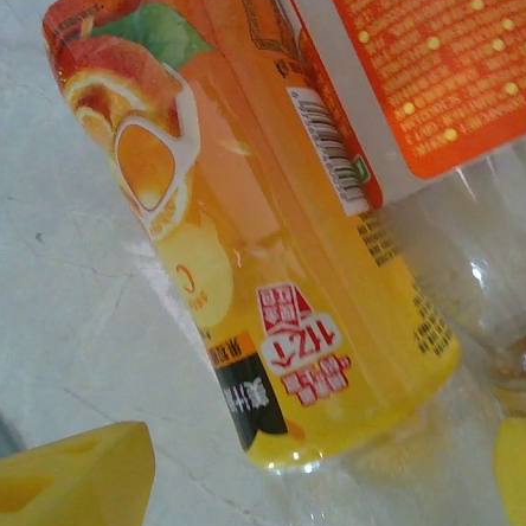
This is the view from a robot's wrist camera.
A graduated filter darkens the photo progressively toward its top edge. Which of the orange juice bottle at x=284, y=256 or the orange label at x=463, y=102 gets darkened more?
=> The orange label
If the orange juice bottle at x=284, y=256 and the orange label at x=463, y=102 swapped places, on which side of the orange juice bottle at x=284, y=256 would the orange label at x=463, y=102 then be in the image, right or left?
=> Left
To move the view from the orange juice bottle at x=284, y=256 over to the orange label at x=463, y=102, should the camera pan left or right?
=> Right
